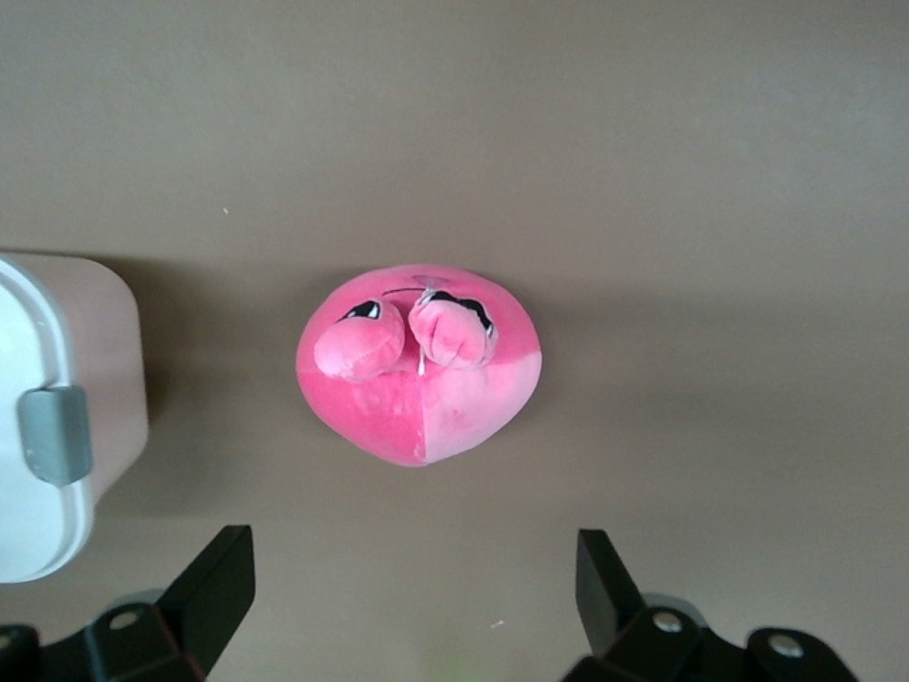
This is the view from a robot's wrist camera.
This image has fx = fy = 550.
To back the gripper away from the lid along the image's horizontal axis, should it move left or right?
Right.
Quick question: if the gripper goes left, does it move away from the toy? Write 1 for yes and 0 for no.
0
